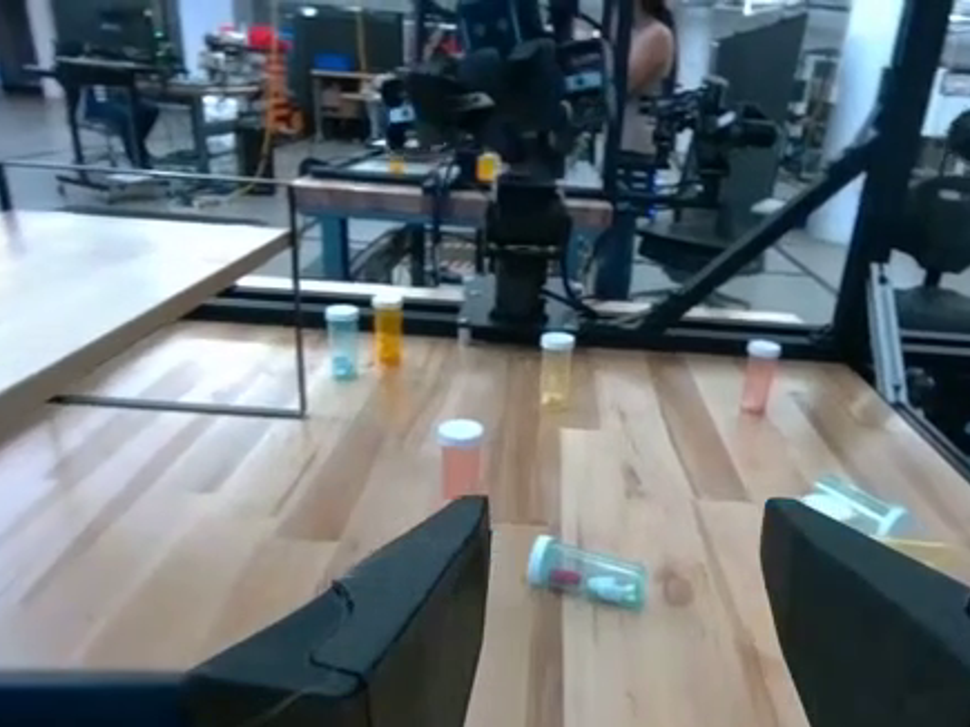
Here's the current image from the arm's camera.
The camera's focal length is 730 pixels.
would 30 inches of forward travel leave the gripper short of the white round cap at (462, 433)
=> No
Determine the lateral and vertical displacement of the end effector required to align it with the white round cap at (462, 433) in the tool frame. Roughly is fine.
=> Left 3 inches; down 4 inches
